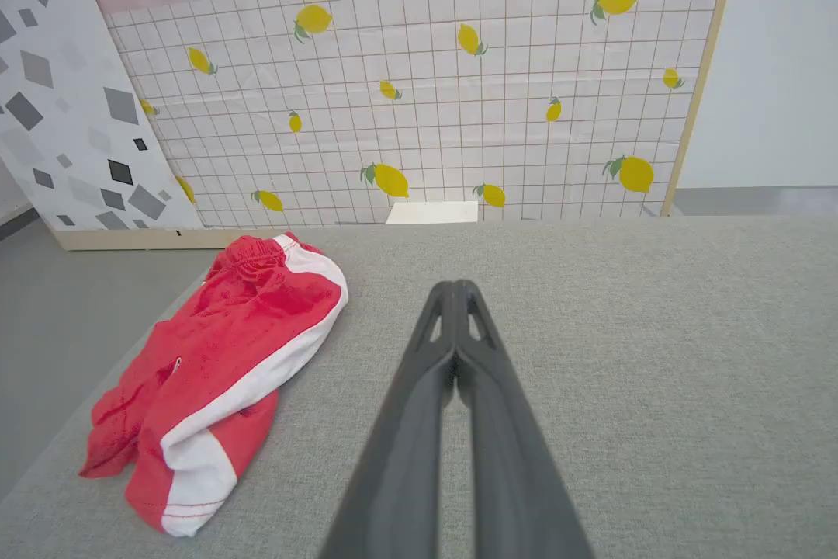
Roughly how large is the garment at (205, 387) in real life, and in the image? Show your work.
True size ~ 21.3 cm
Edges: (126, 499), (307, 245)
Size in pixels = sqrt((307 - 126)**2 + (499 - 245)**2) = 312 px
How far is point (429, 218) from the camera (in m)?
0.90
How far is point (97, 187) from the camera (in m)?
1.02
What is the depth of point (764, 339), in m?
0.26
